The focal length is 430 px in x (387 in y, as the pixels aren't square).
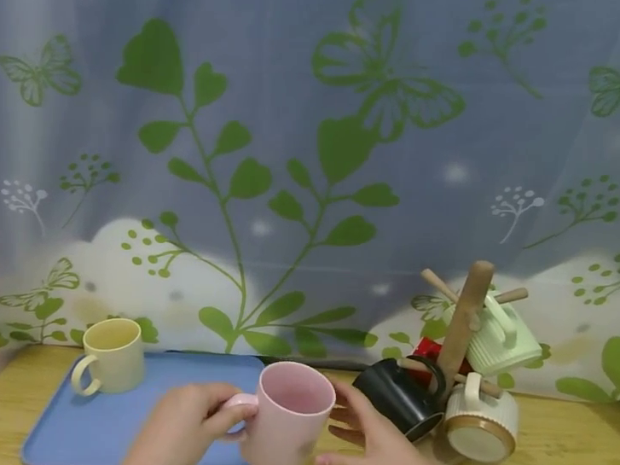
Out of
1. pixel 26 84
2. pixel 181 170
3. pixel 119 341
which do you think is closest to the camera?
pixel 26 84

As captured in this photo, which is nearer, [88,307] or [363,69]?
[363,69]

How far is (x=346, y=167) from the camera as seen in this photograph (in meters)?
0.50

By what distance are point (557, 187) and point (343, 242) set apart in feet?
0.82

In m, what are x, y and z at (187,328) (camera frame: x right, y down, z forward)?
(-0.191, 0.166, 0.658)

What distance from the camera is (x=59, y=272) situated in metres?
0.61

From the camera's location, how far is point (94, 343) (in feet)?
2.00

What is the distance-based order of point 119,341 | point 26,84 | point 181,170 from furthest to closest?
1. point 119,341
2. point 181,170
3. point 26,84

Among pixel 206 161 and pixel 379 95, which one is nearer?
pixel 379 95

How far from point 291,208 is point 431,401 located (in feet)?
1.08

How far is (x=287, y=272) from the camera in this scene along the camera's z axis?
0.59 m

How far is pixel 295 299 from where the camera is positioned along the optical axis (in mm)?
620

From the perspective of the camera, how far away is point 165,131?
49.4 cm

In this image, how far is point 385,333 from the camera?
2.214 feet

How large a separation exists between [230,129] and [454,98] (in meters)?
0.24

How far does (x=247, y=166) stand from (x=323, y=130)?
10.0cm

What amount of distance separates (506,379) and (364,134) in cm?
50.1

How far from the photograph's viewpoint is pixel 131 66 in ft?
1.47

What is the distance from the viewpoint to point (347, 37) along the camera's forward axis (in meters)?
0.43

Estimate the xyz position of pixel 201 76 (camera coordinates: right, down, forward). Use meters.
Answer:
(-0.116, -0.186, 0.455)

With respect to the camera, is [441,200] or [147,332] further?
[147,332]

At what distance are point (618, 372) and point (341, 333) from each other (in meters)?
0.39

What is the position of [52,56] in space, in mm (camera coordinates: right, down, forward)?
(-251, -191, 405)
